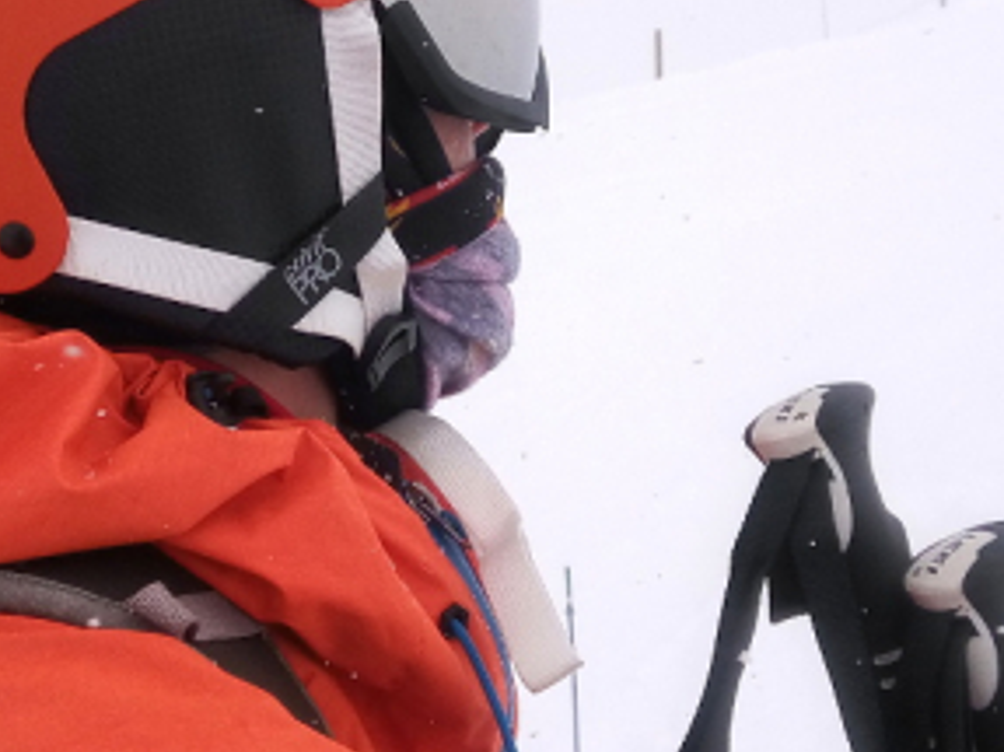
Can you see whether the face mask or the helmet ear pad is farther from the camera? -> The face mask.
